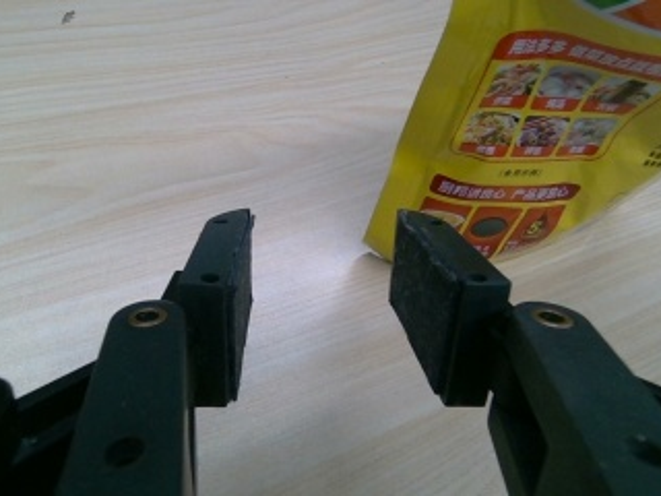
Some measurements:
1. between the pouch near column 569, row 125 and pixel column 244, row 89 which is further from camera
pixel column 244, row 89
2. Which is at less depth: pixel column 27, row 286 or pixel column 238, row 249?
pixel column 238, row 249
3. What's the distance to pixel column 327, row 232 from the camera position?
approx. 189 millimeters
4. Range to pixel column 54, row 228?
approx. 165 millimeters
5. Which object has the greater depth, pixel column 412, row 77 or pixel column 540, row 205?
pixel column 412, row 77
